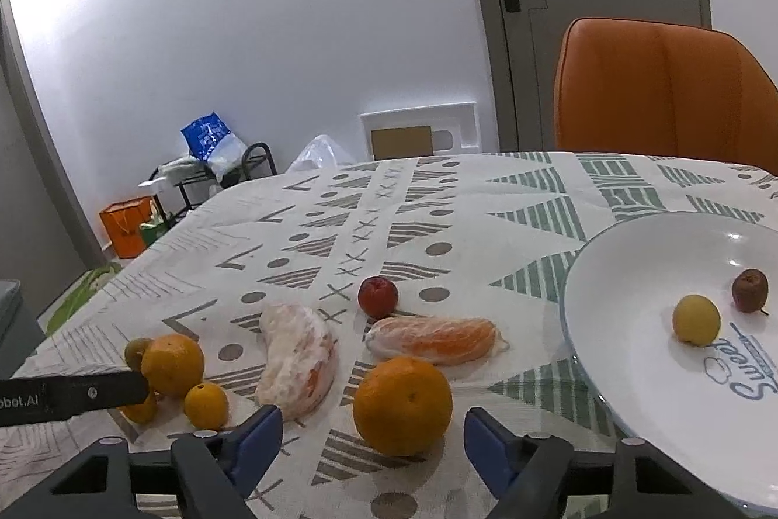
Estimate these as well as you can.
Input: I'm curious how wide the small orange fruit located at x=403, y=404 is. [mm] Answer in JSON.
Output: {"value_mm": 42}
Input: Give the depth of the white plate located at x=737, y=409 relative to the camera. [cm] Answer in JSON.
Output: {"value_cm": 14.6}
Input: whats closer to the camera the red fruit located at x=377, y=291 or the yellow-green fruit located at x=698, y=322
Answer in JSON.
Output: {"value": "yellow-green fruit"}
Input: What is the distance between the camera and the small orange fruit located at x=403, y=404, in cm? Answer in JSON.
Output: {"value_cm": 16.9}
